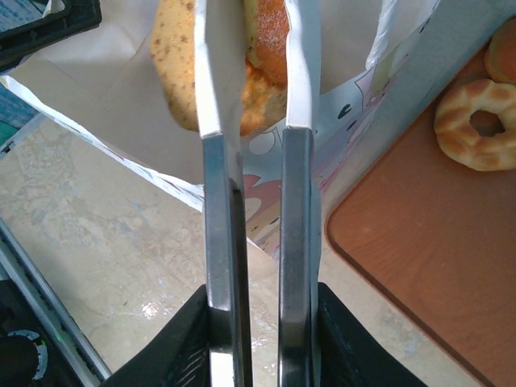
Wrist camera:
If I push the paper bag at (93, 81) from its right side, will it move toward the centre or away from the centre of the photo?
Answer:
away from the centre
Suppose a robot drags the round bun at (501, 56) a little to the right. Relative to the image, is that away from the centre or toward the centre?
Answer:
away from the centre
